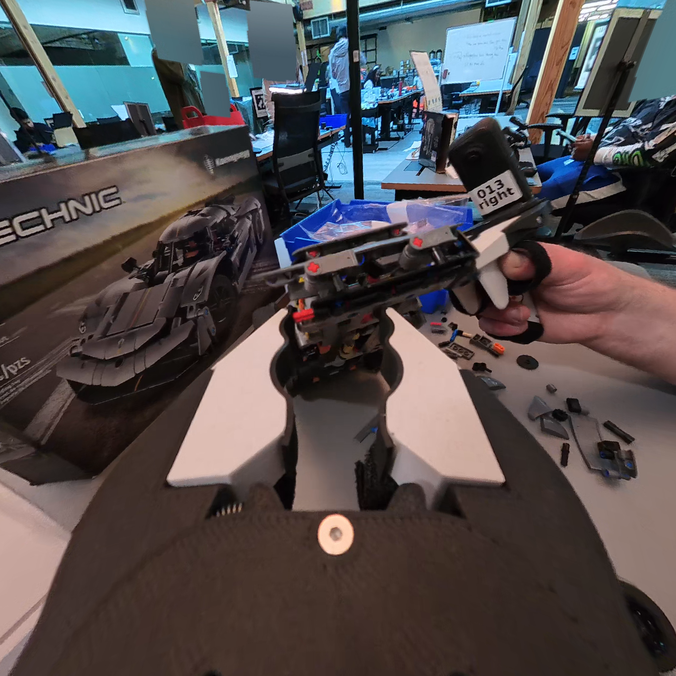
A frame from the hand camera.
distance camera the surface at x=266, y=286
I need it in cm. Return JSON.
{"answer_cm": 49.0}
Depth to the surface at x=268, y=585, please. I need it in cm. Return JSON.
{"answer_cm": 4.3}
Distance, the surface at x=459, y=168 to the surface at x=422, y=380 (cm)? Return JSON.
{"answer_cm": 27.2}
Give me the range from the camera to the surface at x=459, y=168. I need it in cm. Return JSON.
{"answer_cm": 27.4}
